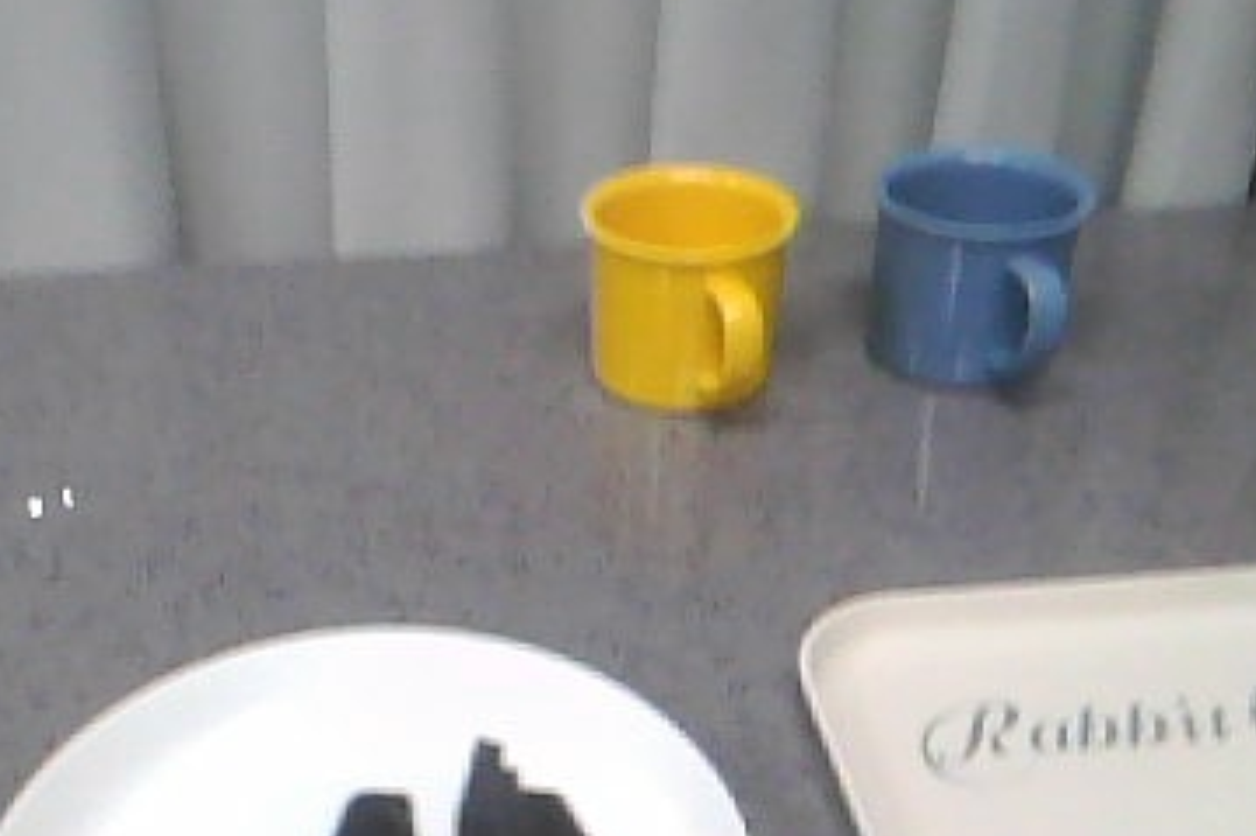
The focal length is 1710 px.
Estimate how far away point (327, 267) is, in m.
0.740
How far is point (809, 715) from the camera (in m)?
0.484
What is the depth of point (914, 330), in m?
0.632
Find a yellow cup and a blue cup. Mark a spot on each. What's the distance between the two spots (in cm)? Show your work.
Yellow cup: pixel (690, 236), depth ≈ 64.1 cm
Blue cup: pixel (977, 218), depth ≈ 64.0 cm
Difference across the image ≈ 10.6 cm
Depth difference = 64.1 − 64.0 = 0.1 cm
Straight-line distance = √(difference across the image² + depth difference²) = √(10.6² + 0.1²) = 10.6 cm
